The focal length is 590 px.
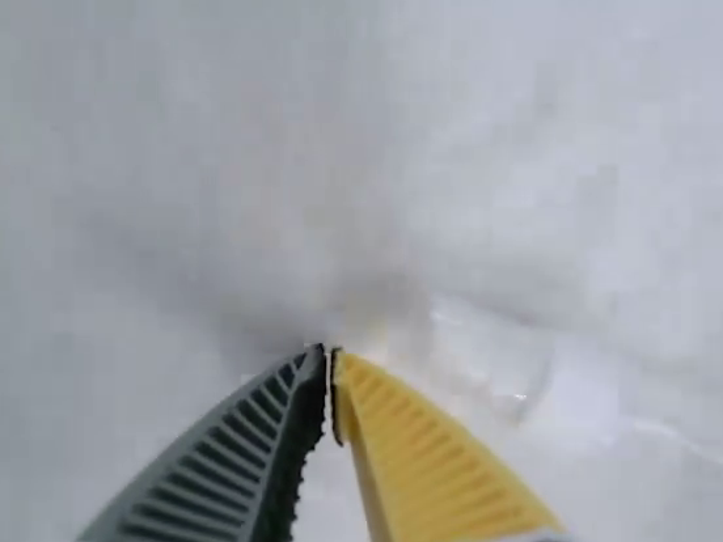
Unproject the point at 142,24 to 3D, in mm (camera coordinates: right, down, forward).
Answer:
(-40, -45, 109)

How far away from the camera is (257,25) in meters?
0.109

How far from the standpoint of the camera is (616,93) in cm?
11.5

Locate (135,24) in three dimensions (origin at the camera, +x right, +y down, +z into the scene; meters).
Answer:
(-0.041, -0.045, 0.109)

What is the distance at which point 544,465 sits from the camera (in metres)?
0.139

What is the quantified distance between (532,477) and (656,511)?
0.033 metres

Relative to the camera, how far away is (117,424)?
0.434 feet

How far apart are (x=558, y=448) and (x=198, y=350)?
0.085 metres

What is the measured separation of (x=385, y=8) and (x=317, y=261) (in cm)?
5.0

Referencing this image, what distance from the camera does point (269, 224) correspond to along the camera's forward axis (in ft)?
0.395

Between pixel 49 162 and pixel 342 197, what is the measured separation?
0.057 meters

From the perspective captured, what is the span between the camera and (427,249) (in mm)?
123

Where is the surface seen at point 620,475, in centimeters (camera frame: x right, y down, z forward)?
(6.1, 4.9, 14.0)

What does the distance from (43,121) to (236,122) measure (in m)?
0.036

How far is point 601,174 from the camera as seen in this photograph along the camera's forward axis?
0.119 m

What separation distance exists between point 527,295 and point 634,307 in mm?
24

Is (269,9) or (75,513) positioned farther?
(75,513)

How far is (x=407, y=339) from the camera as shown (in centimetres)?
12.8

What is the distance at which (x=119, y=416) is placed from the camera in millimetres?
132
